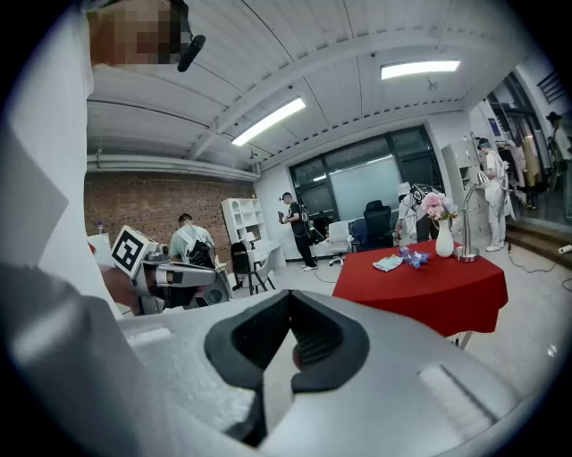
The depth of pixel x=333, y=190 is 3.24 meters.
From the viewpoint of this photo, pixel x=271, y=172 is 3.54 meters away.
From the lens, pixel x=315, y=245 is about 3.34 meters away.
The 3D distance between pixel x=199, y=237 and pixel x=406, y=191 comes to 3.34 meters.
